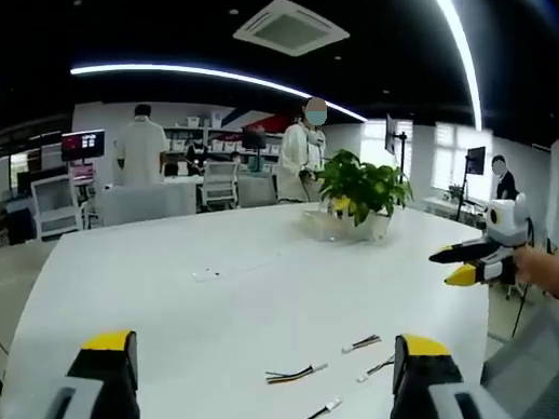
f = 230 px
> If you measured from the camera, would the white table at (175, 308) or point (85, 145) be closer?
white table at (175, 308)
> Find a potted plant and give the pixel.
(362, 184)
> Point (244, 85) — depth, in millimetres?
4903
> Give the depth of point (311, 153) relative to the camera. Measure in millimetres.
1700
